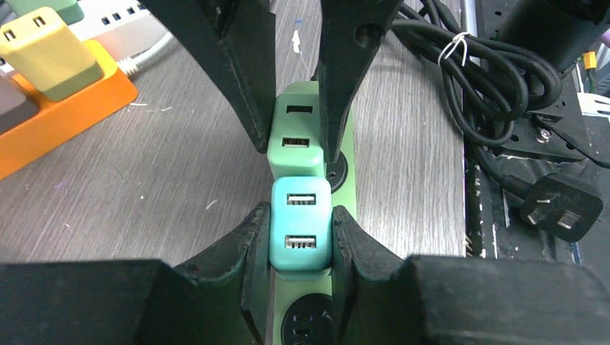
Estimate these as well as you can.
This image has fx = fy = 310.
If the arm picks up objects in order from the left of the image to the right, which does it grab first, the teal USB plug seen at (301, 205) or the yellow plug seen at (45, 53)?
The yellow plug.
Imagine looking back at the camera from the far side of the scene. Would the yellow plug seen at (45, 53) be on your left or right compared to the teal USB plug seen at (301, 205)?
Right.
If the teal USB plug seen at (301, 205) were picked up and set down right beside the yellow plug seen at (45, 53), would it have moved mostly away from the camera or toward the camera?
Away from the camera.
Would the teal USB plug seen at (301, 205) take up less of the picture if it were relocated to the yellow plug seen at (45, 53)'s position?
Yes.
